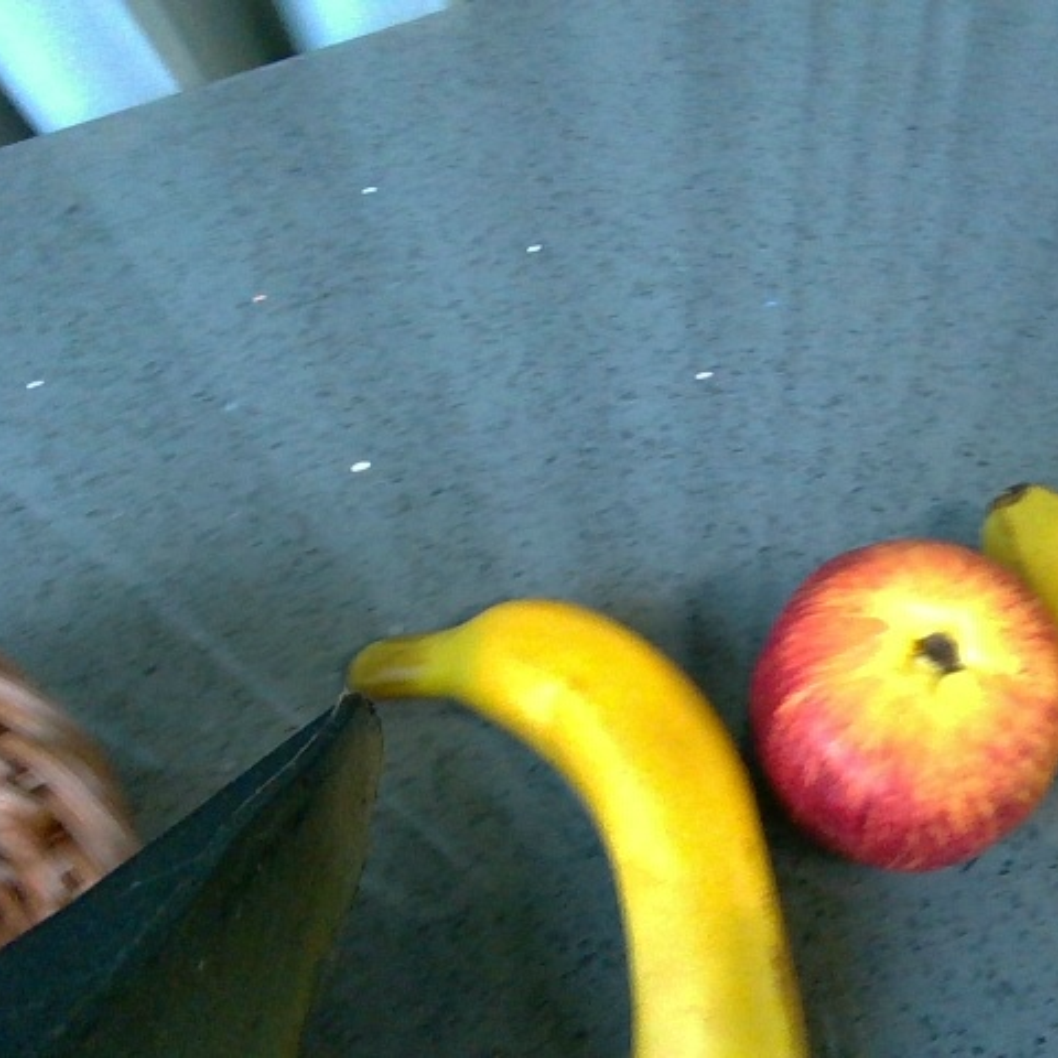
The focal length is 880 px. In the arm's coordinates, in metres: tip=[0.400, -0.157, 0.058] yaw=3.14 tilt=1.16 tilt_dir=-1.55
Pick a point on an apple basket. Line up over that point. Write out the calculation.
Apple basket: at (36, 805)
Spot straight below the gripper: (702, 919)
Gap right in the picture ≈ -0.118 m
Gap up in the picture ≈ 0.010 m
Picture right, in the arm's axes = (cos(yaw), sin(yaw)) = (cos(3.14), sin(3.14)) = (-1.000, 0.002)
Picture up, in the arm's axes = (-sin(yaw), cos(yaw)) = (-0.002, -1.000)
Move = gap right × picture right + gap up × picture up = -0.118 × (-1.000, 0.002) + 0.010 × (-0.002, -1.000) = (0.118, -0.010) m
Target = tip + move = (0.400, -0.157) + (0.118, -0.010) = (0.518, -0.167) m
Length of the move = √(0.118² + (-0.010)²) = 0.118 m
Lined up before the move (within 0.02 m)? 0.118 ≥ 0.02, so no
